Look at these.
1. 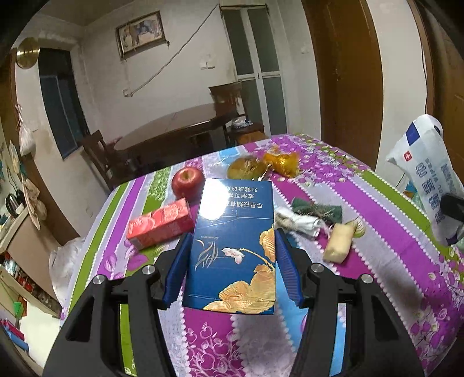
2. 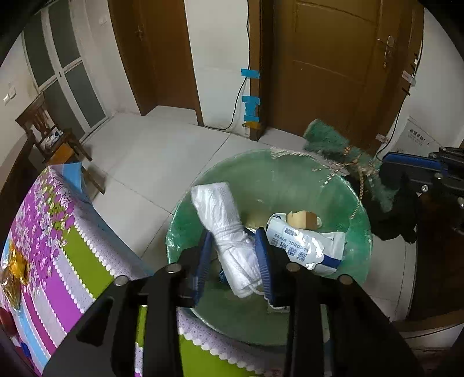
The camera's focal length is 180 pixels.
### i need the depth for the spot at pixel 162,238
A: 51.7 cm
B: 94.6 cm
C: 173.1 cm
B

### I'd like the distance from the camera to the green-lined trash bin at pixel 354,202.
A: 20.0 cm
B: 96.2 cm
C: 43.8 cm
A

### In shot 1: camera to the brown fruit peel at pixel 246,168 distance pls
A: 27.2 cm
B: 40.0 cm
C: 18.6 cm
B

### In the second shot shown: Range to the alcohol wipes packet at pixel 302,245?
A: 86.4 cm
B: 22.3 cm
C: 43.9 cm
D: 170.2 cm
B

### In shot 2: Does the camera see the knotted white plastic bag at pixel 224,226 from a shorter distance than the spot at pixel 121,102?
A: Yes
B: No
A

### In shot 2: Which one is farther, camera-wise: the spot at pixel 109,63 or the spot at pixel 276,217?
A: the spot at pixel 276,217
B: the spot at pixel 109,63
B

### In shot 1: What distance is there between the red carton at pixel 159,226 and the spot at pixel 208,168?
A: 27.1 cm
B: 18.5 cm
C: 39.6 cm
A

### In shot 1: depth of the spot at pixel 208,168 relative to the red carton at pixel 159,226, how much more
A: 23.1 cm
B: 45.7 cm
A

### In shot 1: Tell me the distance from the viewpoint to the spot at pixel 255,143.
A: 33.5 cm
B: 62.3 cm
B

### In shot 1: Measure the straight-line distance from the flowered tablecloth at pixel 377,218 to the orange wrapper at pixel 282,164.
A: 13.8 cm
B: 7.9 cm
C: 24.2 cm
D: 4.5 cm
C

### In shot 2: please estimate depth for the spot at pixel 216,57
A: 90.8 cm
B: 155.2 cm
A

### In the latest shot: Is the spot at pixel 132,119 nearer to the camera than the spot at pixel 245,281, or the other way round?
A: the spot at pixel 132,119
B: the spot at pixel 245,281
B

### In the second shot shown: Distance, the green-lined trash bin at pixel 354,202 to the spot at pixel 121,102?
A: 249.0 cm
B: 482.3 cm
A

